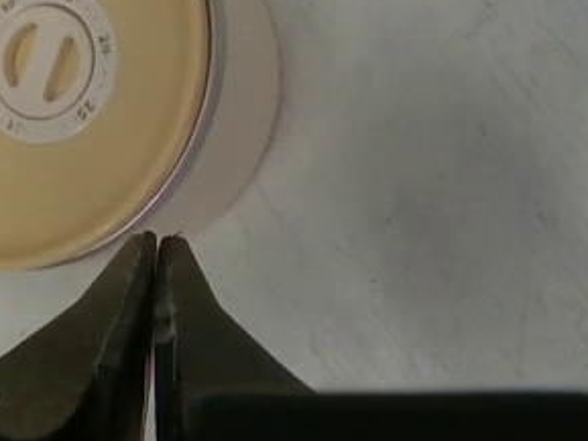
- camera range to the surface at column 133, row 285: 0.112 m
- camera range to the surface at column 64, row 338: 0.092 m
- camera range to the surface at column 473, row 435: 0.035 m
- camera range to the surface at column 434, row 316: 0.242 m
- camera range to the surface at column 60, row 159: 0.195 m
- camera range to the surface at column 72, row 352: 0.087 m
